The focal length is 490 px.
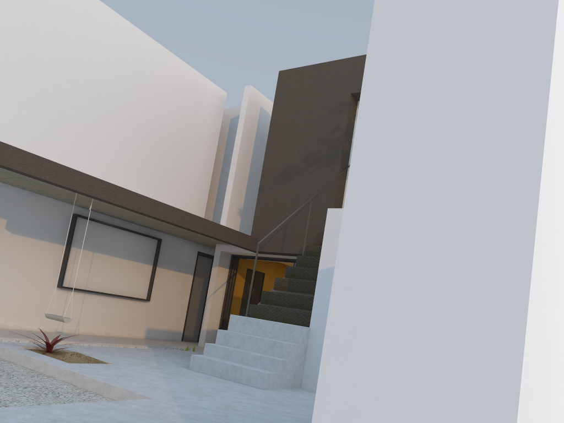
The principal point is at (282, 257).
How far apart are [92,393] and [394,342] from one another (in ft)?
12.1

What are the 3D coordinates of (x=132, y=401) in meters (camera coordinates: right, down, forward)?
(-1.12, 1.08, 3.65)

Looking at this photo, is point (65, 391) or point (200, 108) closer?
point (65, 391)

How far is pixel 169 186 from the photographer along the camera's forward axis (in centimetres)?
1010

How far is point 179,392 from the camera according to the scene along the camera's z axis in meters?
4.32

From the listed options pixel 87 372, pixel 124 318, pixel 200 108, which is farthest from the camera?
pixel 200 108

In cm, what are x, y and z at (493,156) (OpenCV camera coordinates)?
(50, -24, 116)

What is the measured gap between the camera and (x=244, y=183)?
35.4ft

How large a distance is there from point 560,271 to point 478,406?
2.49 ft

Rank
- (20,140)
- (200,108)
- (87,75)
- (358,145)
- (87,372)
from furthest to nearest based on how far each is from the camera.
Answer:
(200,108) → (87,75) → (20,140) → (87,372) → (358,145)

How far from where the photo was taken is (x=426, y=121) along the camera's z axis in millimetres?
1272

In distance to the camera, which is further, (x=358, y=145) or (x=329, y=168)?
(x=329, y=168)

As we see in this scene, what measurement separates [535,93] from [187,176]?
9830 millimetres

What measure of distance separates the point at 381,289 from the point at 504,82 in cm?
59

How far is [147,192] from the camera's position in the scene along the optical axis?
9659mm

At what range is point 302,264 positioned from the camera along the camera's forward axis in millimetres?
7602

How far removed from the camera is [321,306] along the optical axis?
19.4 ft

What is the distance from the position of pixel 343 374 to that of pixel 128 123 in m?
8.94

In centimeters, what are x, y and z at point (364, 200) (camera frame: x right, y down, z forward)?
(22, -16, 133)

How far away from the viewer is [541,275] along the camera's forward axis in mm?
1207

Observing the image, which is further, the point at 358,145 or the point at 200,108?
the point at 200,108

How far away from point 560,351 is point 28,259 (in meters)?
7.87

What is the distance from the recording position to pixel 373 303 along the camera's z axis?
126cm
